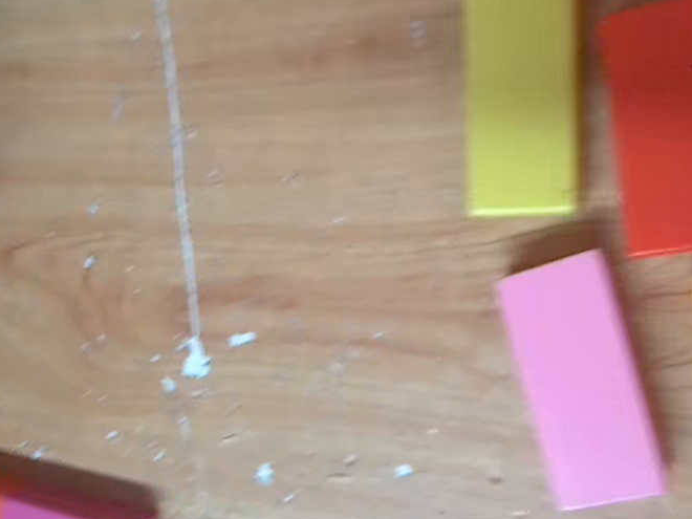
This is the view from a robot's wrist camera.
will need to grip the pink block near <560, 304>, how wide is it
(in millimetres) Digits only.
29
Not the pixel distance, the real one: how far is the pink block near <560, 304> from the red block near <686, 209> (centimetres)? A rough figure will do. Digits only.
4
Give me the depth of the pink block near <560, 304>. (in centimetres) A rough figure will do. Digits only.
19
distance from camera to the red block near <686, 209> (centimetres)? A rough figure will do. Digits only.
18
